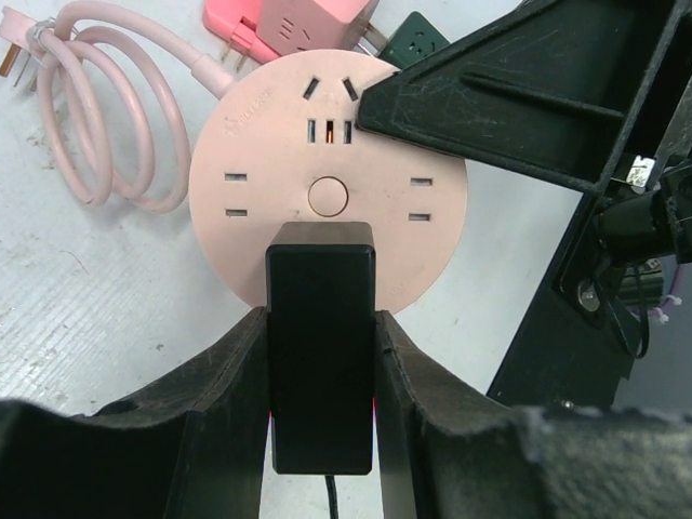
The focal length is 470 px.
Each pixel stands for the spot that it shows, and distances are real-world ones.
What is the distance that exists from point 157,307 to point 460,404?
245 mm

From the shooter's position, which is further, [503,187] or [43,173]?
[503,187]

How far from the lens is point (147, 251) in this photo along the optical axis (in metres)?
0.285

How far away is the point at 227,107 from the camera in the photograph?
6.34 inches

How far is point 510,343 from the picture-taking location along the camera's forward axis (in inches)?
15.84

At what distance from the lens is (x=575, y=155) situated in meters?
0.151

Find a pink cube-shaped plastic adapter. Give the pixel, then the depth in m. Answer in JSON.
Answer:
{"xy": [289, 22], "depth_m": 0.308}

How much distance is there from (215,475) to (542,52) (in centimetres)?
14.8

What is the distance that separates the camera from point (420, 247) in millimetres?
169

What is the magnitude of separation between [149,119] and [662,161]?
28.0cm

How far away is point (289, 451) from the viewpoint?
0.445ft

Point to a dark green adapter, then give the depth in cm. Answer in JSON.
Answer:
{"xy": [415, 41], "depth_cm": 34.2}

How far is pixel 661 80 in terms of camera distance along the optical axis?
0.147 metres

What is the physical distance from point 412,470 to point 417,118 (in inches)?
4.69

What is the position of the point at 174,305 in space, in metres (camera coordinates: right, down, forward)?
(-0.106, 0.028, 0.286)

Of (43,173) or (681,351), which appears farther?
(681,351)

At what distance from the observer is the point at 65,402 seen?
0.823ft

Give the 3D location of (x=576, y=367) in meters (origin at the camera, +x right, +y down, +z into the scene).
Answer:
(0.211, 0.099, 0.428)

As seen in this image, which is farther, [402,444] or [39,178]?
[39,178]
